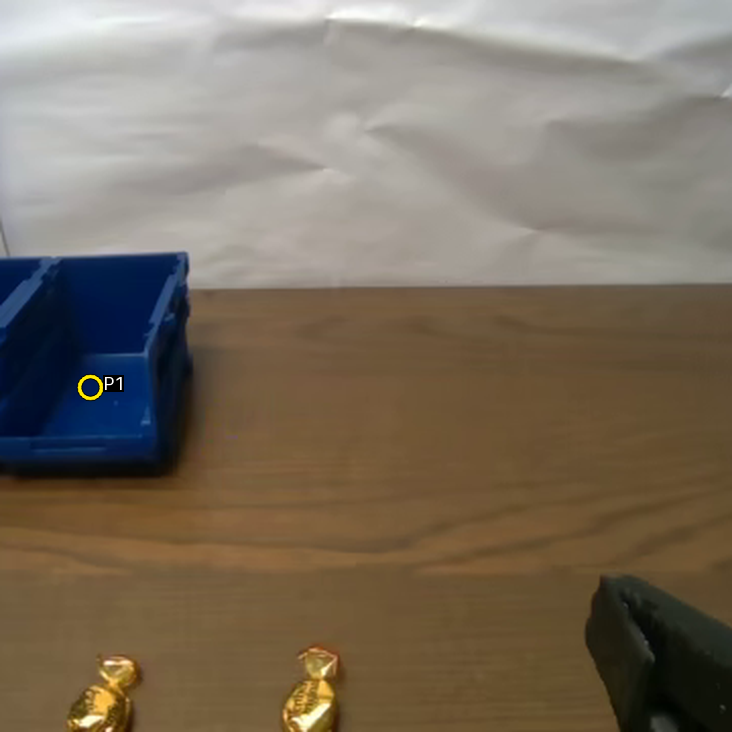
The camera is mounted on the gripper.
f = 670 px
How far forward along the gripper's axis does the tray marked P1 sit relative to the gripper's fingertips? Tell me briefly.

33.6 centimetres from the fingertips.

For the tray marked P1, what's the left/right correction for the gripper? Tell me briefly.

Just about 14.7 centimetres to the left.

